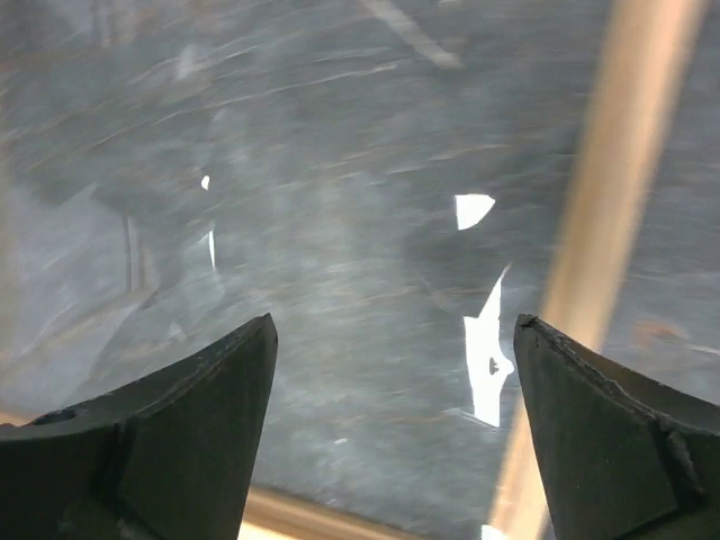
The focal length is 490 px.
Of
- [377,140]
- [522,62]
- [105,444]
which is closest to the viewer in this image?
[105,444]

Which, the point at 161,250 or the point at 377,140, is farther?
the point at 161,250

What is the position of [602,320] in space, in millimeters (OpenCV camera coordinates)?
(100, 21, 193)

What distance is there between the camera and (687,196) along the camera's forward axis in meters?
0.174

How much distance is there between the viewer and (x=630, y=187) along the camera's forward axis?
0.588 ft

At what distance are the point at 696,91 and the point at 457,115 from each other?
0.285 ft

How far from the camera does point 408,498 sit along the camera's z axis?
0.787ft

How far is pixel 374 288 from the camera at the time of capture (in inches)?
8.65

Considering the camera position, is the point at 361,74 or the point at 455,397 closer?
the point at 361,74

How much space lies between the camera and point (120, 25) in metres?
0.227

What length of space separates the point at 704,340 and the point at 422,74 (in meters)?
0.155

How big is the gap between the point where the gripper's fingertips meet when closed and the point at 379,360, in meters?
0.082

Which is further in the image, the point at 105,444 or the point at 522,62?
the point at 522,62

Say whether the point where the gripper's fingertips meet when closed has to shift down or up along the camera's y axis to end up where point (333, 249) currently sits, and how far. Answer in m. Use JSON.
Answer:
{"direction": "up", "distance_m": 0.027}

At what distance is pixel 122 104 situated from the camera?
23.6 centimetres

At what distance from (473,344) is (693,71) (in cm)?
13.4

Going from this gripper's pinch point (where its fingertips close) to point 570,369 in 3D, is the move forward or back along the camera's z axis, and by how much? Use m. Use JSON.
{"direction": "back", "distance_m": 0.050}

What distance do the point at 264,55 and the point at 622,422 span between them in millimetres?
196

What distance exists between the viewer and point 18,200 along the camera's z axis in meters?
0.267

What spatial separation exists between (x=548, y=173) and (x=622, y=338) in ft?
0.245

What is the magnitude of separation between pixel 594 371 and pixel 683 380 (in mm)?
131

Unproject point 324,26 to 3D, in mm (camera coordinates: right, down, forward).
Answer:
(-14, -99, 200)

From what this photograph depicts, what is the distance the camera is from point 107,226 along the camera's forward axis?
25.4cm

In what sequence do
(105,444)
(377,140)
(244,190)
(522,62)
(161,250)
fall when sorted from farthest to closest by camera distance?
(161,250) → (244,190) → (377,140) → (522,62) → (105,444)

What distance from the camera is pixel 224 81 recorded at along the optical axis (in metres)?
0.218

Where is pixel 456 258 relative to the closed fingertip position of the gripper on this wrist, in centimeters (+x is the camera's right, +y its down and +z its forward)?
(3.1, -2.2, 5.6)

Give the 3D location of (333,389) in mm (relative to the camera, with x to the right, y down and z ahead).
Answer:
(-12, 58, 238)
